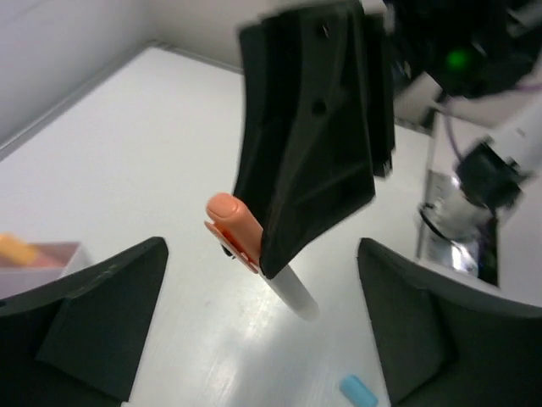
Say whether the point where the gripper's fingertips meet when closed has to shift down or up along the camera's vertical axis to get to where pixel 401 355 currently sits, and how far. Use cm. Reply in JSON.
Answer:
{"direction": "down", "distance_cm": 2.9}

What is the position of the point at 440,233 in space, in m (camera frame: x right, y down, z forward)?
(0.273, 0.042, 0.536)

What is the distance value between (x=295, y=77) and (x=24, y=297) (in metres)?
0.154

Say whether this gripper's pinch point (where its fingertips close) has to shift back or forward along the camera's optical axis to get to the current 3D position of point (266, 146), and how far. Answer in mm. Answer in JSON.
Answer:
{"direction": "forward", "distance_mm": 34}

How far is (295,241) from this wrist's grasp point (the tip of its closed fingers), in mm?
26

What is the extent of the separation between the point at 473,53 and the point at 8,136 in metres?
0.741

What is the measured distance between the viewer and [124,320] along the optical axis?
0.110 meters

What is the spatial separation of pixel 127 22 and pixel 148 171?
465 mm

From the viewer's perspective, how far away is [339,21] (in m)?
0.135

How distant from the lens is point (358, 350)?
428 millimetres

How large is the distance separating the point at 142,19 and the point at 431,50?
0.842 metres

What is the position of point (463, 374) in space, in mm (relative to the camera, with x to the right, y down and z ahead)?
(40, 35, 68)

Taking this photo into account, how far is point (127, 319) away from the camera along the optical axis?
112 millimetres

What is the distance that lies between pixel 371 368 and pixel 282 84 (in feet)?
1.242

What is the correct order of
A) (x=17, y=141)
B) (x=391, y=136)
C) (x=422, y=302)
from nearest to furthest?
1. (x=422, y=302)
2. (x=391, y=136)
3. (x=17, y=141)

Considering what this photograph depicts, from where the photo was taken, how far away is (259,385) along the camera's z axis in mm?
392

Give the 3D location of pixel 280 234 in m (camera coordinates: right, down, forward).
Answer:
(0.004, 0.013, 0.161)

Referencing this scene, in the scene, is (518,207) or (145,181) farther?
(518,207)

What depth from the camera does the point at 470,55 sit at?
21.8 cm

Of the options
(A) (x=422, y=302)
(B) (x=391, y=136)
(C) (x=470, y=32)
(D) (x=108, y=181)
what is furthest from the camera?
(D) (x=108, y=181)

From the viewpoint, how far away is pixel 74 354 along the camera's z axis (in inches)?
3.28

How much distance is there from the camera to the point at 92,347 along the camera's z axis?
9.1cm

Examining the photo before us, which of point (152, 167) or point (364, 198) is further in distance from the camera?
point (152, 167)

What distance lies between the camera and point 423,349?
86mm

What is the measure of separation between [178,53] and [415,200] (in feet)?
2.100

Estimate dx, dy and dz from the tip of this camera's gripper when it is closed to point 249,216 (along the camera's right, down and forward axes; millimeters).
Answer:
(-5, -12, 4)
